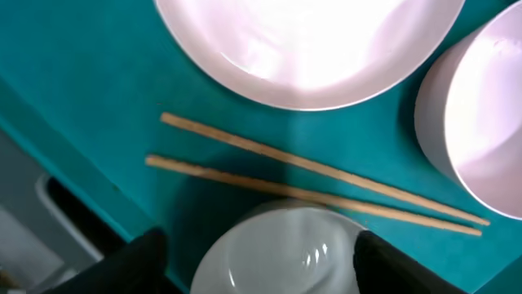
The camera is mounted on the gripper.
how much do we translate the arm in the plane at right angles to the fingers to target the white bowl at x=468, y=109
[m] Answer in a sentence.
Move 0.142 metres right and 0.017 metres up to align with the white bowl at x=468, y=109.
After going 0.068 metres forward, am I still short of the white bowl at x=468, y=109?
yes
